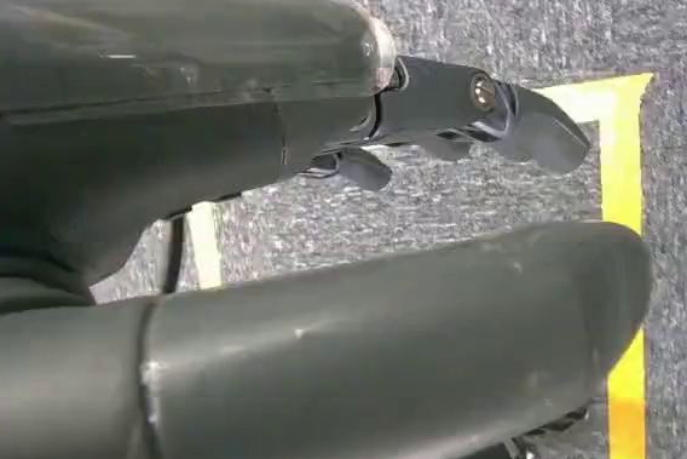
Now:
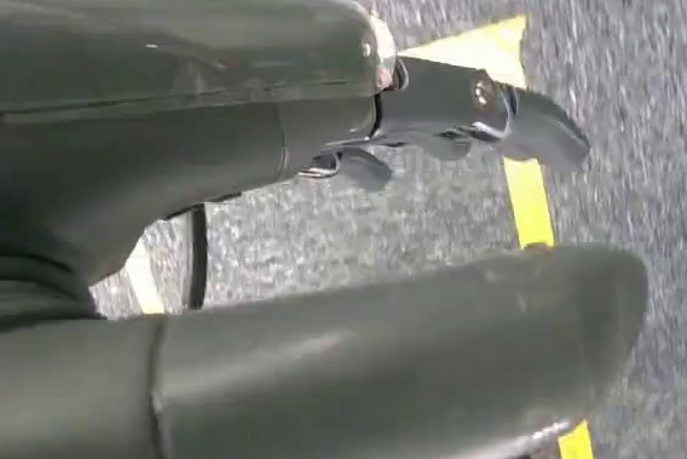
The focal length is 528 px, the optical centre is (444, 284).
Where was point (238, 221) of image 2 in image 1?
[318, 236]
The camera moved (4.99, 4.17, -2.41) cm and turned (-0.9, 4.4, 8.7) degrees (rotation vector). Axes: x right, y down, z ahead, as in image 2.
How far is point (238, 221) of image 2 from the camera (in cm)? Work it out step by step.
In image 1: (318, 236)
Lens distortion: small
Without the rotation = (318, 236) rotated by (0.9, -4.4, -8.7) degrees = (268, 250)
Parallax in x = 268 - 238 = 30 px
Pixels from centre = 268 - 444 = -176 px
Depth = (focal length * move right - pixels from centre * move ahead) / parallax = (528 * 4.99 - (-176) * (-2.41)) / 30 = (2634.72 - 424.16) / 30 = 2210.56 / 30 = 73.7 cm
